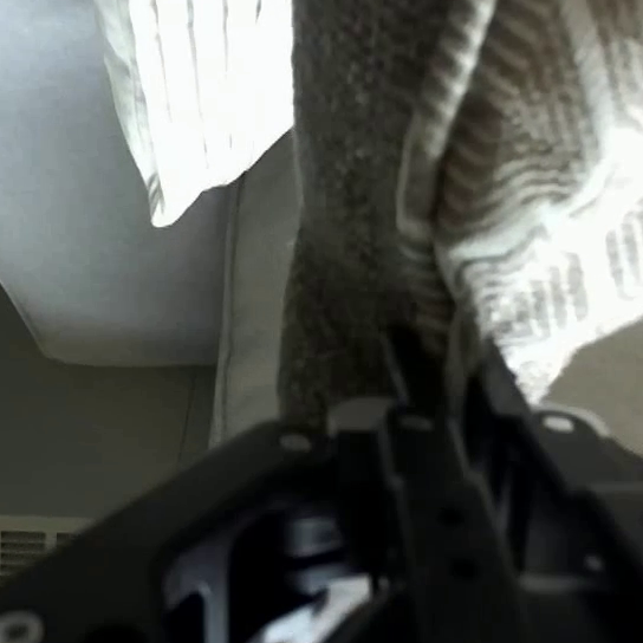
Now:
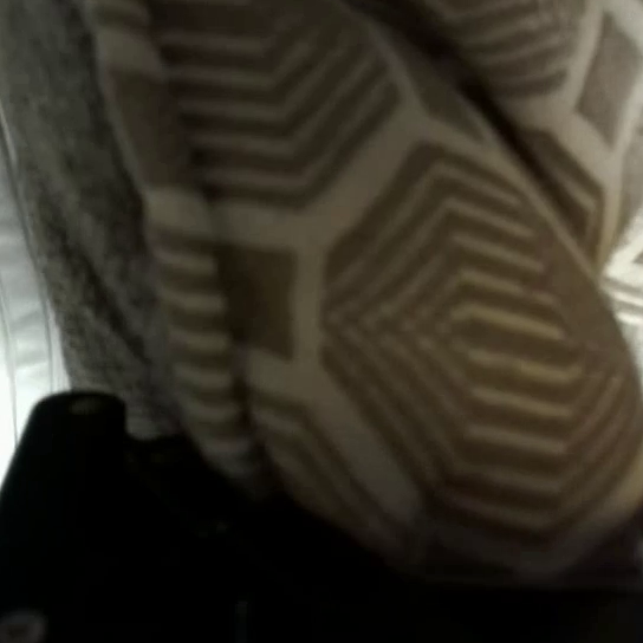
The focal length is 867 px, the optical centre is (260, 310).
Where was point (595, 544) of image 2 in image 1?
on the gripper
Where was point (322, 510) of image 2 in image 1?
on the gripper
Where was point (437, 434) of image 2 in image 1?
on the gripper
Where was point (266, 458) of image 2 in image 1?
on the gripper
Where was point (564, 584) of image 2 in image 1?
on the gripper
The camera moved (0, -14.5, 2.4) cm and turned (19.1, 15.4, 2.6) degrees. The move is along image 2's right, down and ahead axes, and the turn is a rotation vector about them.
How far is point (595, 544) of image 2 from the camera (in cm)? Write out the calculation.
Same point in image 1: it moves with the camera, so can't triangulate
Depth ≈ 8.8 cm
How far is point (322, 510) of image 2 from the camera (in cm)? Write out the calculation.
Same point in image 1: it moves with the camera, so can't triangulate
Depth ≈ 9.2 cm
